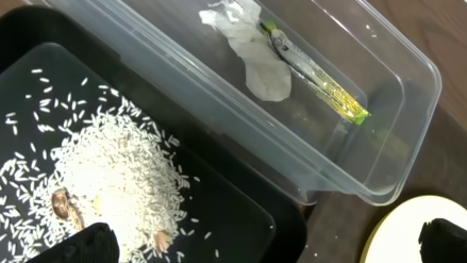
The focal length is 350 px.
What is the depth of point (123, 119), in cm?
27.9
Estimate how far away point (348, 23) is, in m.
0.29
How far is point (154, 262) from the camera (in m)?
0.27
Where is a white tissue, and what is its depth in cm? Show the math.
Position in the image: (234, 19)
Edge pixels: (221, 1), (288, 96)
Apparent size = √((288 − 221)² + (96 − 1)²) = 116 px
True size ≈ 10.4 cm
Distance = focal length × true size ÷ apparent size = 350 × 10.4 ÷ 116 = 31.4 cm
